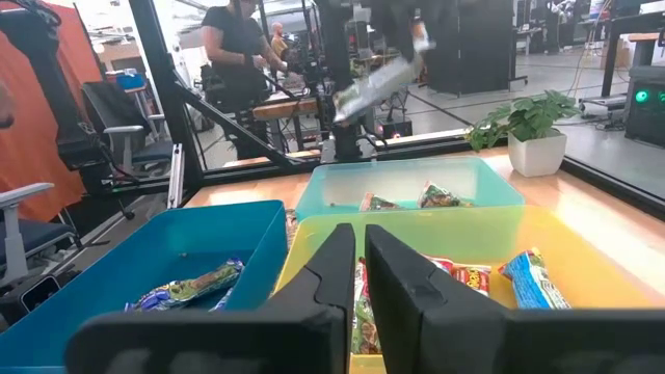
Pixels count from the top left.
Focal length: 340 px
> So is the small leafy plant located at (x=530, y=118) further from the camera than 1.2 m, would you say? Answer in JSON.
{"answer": false}
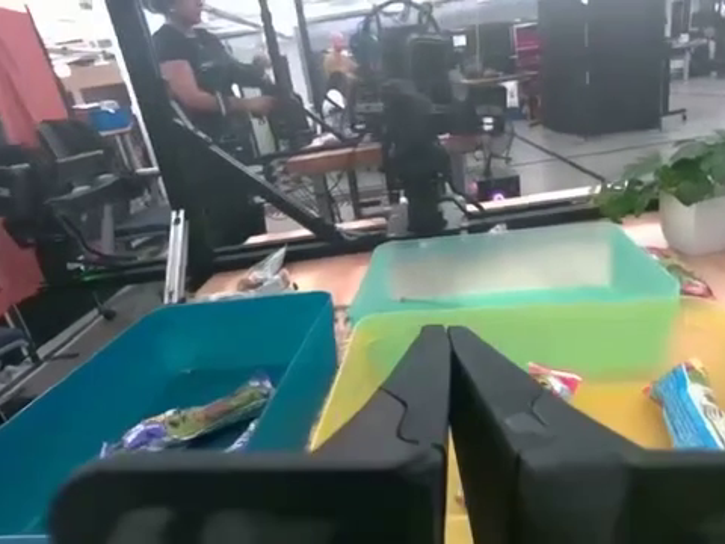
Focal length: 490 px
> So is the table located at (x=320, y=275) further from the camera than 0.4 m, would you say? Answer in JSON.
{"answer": true}
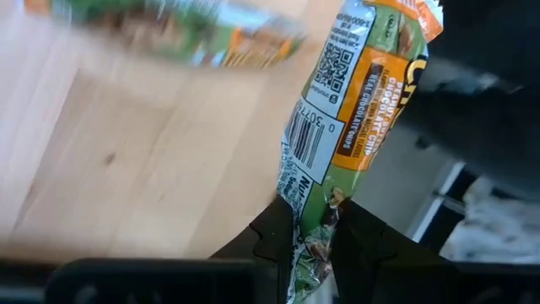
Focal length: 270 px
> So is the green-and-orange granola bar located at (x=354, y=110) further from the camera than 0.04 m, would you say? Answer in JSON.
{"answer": true}
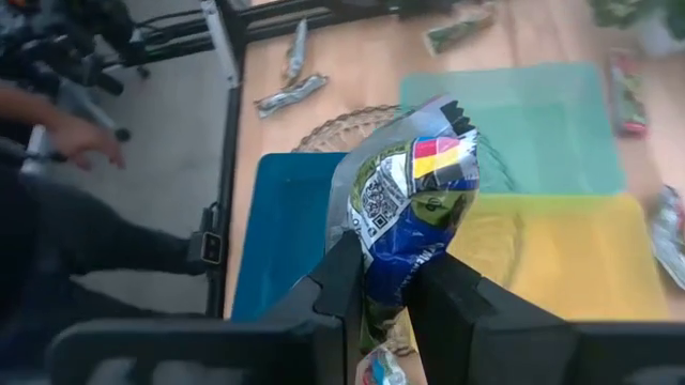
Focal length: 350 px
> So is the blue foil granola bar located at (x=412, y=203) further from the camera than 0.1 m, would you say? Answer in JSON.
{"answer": false}
